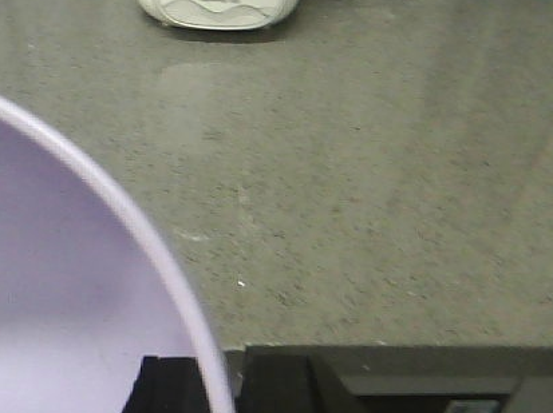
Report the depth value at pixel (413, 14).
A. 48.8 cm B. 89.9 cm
B
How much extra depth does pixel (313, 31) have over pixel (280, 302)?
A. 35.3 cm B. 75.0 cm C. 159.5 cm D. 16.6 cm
A
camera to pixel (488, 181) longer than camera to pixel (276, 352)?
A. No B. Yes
B
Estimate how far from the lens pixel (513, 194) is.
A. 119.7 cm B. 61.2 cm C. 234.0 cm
B
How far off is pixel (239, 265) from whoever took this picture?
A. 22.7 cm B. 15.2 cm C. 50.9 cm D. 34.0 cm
C
